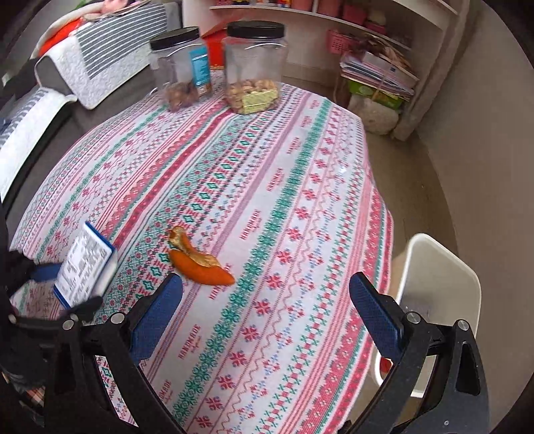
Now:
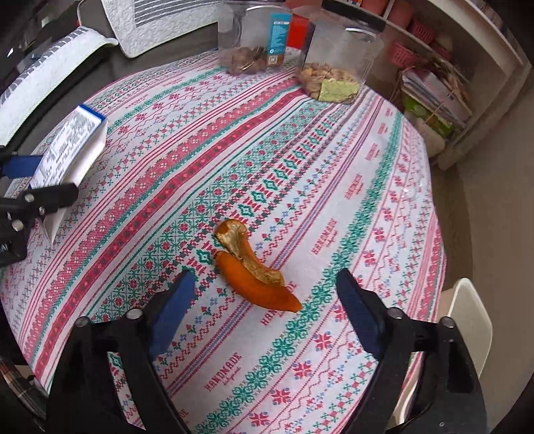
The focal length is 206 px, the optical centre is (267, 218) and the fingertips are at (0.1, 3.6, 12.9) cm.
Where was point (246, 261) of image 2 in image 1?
[192, 254]
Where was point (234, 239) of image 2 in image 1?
[180, 240]
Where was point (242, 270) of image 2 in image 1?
[190, 261]
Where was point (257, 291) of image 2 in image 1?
[202, 274]
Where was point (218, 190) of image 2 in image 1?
[168, 208]
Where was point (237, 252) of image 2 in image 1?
[184, 249]
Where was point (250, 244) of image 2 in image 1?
[193, 241]
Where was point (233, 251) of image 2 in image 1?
[182, 249]
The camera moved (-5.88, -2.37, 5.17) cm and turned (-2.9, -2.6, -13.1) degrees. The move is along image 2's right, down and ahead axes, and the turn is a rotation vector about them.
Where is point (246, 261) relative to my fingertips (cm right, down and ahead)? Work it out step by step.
In image 1: (192, 254)
Lens distortion: too large to triangulate
Estimated depth ≈ 14.4 cm
Right of the camera = (x - centre x) × depth / focal length = (246 - 267) × 14.4 / 206 = -1.5 cm
Down from the camera = (y - centre y) × depth / focal length = (261 - 218) × 14.4 / 206 = 3.0 cm
Offset = (right, down, depth) - fingertips = (-1.5, 3.0, 14.4) - (0.1, 3.6, 12.9) = (-1.6, -0.6, 1.5) cm
Would the fingertips close on that exact spot? no
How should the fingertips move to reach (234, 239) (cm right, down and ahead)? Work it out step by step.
In image 1: (180, 240)
Lens distortion: too large to triangulate
Estimated depth ≈ 15.4 cm
Right of the camera = (x - centre x) × depth / focal length = (234 - 267) × 15.4 / 206 = -2.5 cm
Down from the camera = (y - centre y) × depth / focal length = (239 - 218) × 15.4 / 206 = 1.6 cm
Offset = (right, down, depth) - fingertips = (-2.5, 1.6, 15.4) - (0.1, 3.6, 12.9) = (-2.6, -2.0, 2.5) cm
Would the fingertips close on that exact spot? no
